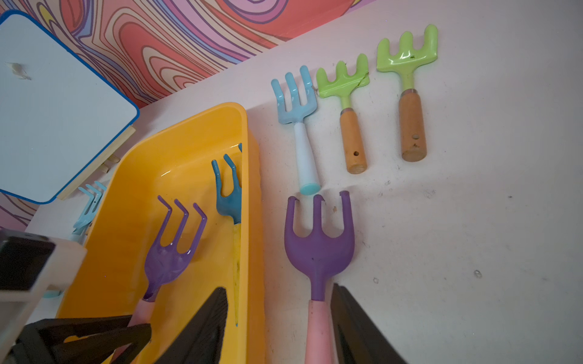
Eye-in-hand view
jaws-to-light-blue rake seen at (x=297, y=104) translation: Right by 1.9 cm; up by 4.4 cm; forward by 28.7 cm
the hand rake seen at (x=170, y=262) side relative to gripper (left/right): Left
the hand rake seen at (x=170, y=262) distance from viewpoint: 24.7 cm
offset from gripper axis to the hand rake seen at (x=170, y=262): Left by 13.9 cm; down by 10.4 cm
